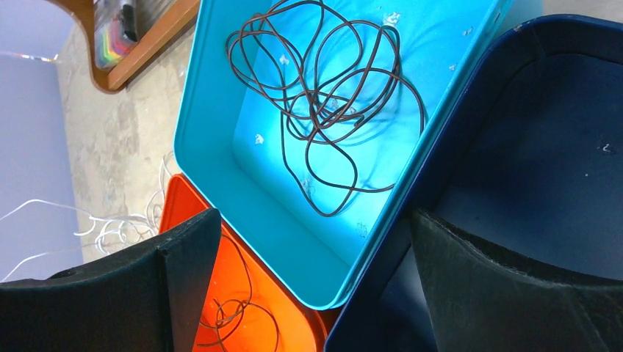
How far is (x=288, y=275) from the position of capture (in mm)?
189

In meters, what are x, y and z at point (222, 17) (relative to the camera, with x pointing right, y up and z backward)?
(-0.069, 0.119, -0.231)

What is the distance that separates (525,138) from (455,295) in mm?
90

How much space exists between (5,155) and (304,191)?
765mm

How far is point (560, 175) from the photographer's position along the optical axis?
0.140 metres

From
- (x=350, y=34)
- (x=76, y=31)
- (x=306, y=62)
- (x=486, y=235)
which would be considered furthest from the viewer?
(x=76, y=31)

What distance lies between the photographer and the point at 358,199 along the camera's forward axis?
210mm

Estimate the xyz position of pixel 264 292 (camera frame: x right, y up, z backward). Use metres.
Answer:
(-0.047, -0.099, -0.282)

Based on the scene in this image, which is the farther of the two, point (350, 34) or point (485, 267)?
point (350, 34)

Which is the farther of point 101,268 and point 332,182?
point 332,182

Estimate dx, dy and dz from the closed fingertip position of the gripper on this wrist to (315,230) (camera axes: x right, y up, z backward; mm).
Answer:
(0, -21, -87)

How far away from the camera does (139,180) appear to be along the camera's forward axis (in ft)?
1.473

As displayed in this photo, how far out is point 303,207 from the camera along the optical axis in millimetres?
243

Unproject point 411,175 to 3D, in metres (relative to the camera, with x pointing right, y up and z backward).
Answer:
(0.039, 0.002, -0.132)

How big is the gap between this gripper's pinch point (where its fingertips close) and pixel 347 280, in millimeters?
36

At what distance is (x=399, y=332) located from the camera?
18.9cm

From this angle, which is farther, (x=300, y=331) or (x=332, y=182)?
(x=300, y=331)

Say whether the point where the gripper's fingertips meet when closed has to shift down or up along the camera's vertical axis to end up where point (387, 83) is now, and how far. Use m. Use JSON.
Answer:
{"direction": "up", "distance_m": 0.073}

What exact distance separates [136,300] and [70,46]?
75.2 cm

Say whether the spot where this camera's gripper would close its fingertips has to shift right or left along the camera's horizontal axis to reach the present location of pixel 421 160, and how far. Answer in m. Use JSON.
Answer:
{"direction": "right", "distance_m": 0.043}

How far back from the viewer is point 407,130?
0.605 ft

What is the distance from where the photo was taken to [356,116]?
0.204 metres

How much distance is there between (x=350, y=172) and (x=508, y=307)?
0.146 m

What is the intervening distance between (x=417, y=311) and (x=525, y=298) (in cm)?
12.5

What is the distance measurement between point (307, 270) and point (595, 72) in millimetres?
172

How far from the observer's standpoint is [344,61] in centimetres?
20.8

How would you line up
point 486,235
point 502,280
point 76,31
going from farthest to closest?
point 76,31 > point 486,235 > point 502,280
